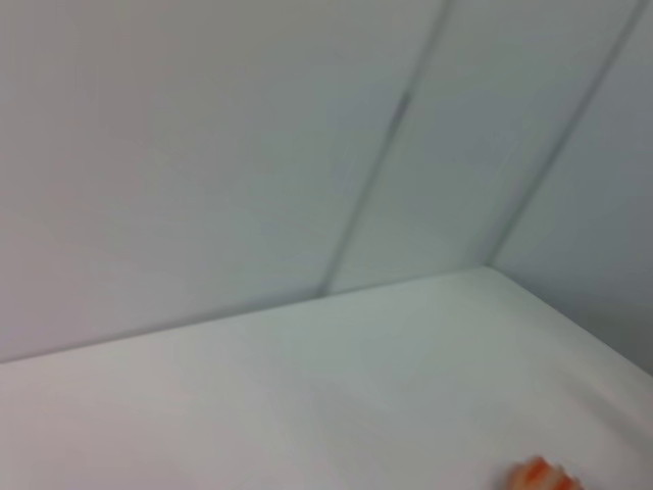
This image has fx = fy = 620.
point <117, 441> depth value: 36.8 cm
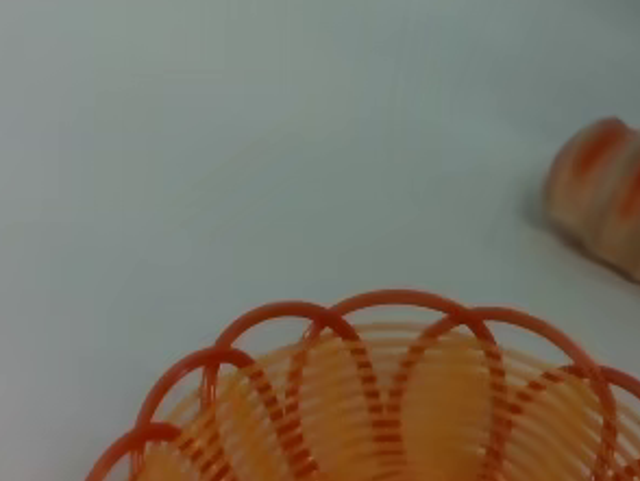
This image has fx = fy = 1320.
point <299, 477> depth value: 30.8 cm
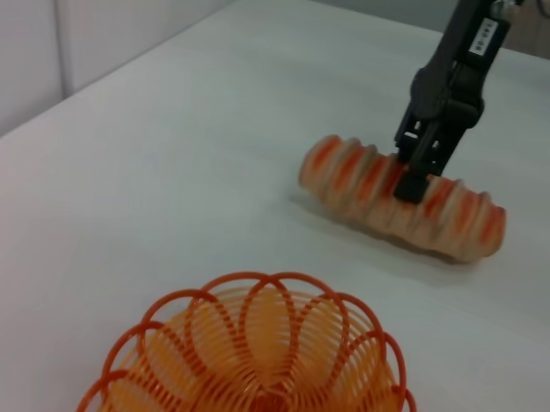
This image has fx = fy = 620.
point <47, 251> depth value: 37.4 cm
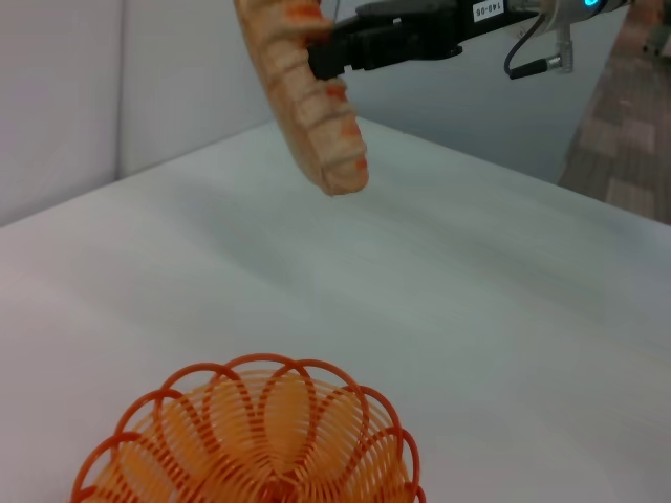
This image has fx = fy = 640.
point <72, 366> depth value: 35.0 cm
